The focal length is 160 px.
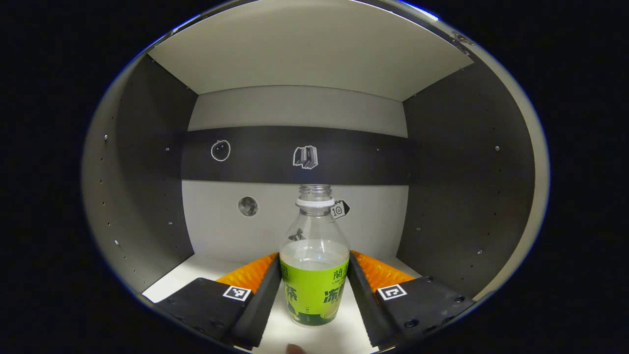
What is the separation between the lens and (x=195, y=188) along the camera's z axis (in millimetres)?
247

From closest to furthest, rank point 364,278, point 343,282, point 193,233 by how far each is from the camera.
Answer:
point 364,278, point 343,282, point 193,233

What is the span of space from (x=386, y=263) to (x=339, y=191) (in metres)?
0.23

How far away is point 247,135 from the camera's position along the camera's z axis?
0.835 ft

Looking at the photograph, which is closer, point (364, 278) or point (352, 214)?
point (364, 278)

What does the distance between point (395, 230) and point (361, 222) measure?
9.3 cm

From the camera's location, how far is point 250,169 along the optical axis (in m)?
0.26

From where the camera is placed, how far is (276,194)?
0.877ft

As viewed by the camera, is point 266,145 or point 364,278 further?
point 266,145

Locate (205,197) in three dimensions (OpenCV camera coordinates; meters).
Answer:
(-0.209, 0.039, 0.250)

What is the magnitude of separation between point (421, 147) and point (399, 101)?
0.480ft

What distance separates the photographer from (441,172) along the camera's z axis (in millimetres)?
202

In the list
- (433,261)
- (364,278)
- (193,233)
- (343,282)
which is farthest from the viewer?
(193,233)

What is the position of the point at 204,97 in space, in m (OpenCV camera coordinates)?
(-0.240, -0.204, 0.236)

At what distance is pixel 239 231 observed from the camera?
0.26m

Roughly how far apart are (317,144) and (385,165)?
0.14 metres

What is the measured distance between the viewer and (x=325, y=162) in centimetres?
27.2

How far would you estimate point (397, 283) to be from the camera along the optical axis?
0.07m

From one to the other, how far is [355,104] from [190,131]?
0.35m

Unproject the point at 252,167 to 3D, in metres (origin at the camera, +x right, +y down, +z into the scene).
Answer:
(-0.107, -0.023, 0.259)

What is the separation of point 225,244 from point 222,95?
35.3cm

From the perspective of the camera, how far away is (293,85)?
0.26m

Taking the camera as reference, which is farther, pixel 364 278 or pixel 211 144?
pixel 211 144
